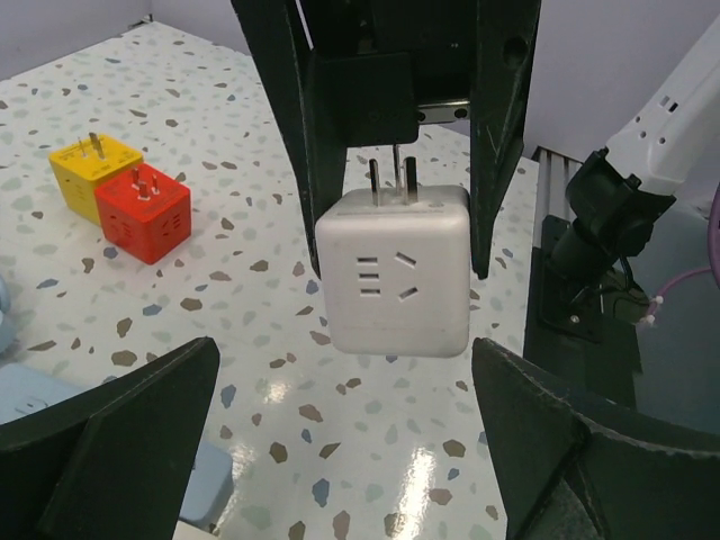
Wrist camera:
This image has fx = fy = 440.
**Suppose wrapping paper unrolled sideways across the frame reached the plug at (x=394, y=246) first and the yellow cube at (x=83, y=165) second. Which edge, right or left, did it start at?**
Right

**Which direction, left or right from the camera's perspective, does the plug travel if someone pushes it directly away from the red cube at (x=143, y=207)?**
Right

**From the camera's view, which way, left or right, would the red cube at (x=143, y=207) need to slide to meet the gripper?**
Right

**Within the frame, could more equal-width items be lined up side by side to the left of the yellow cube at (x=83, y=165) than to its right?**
No

